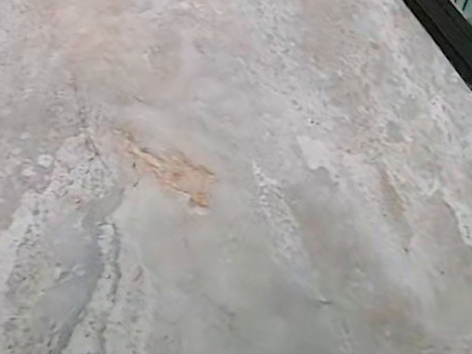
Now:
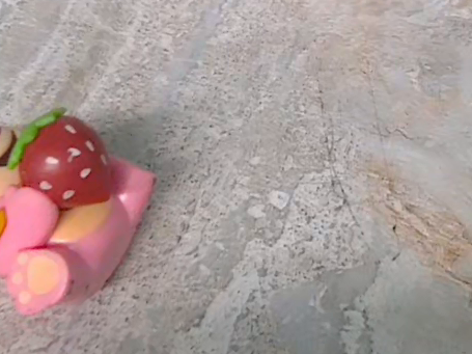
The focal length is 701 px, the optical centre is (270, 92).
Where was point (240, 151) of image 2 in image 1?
[11, 131]
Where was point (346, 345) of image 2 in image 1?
[102, 247]
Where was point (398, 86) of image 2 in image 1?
[133, 65]
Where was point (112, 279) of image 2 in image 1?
out of view
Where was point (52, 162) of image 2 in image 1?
out of view
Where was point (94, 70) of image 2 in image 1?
out of view
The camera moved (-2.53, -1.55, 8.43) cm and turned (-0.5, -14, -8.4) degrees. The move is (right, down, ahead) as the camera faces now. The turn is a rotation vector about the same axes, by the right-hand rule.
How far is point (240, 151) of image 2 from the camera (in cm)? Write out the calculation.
Same point in image 1: (11, 131)
Lens distortion: small
Corrected for the turn = (11, 131) rotated by (0.5, 14, 8.4) degrees = (190, 99)
Disparity in y = 99 − 151 = -52 px
Pixels from centre = 99 − 92 = 7 px
Depth = (focal length × move down − pixels from centre × move ahead) / disparity = (701 × (-1.55) − 7 × 8.43) / (-52) = (-1086.55 − 59.01) / (-52) = -1145.56 / (-52) = 22.0 cm
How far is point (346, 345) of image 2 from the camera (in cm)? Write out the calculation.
Same point in image 1: (102, 247)
Lens distortion: small, but non-square pixels can throw off triangulation
Depth by eye ≈ 18.5 cm
